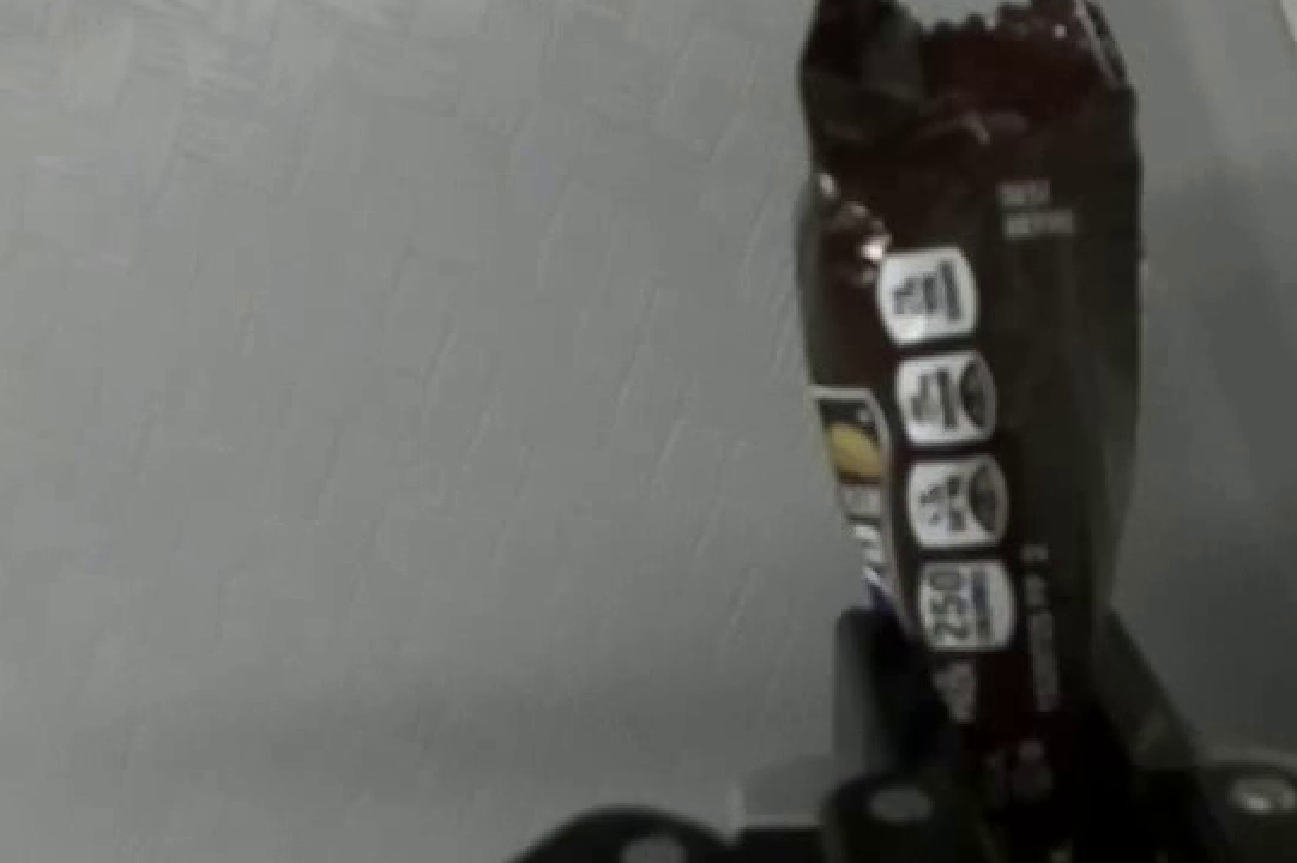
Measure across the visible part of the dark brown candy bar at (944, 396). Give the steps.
Real span: about 2.6 cm
Endpoints: (816, 396), (1137, 396)
Span in pixels = 1137 - 816 = 321 px
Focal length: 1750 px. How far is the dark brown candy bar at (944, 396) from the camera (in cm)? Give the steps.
Depth = focal length * real span / span in pixels = 1750 * 2.6 / 321 = 14.2 cm
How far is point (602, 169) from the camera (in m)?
0.23
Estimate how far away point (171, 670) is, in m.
0.24
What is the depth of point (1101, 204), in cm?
13.6
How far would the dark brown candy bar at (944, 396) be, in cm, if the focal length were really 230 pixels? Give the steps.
Depth = focal length * real span / span in pixels = 230 * 2.6 / 321 = 1.9 cm
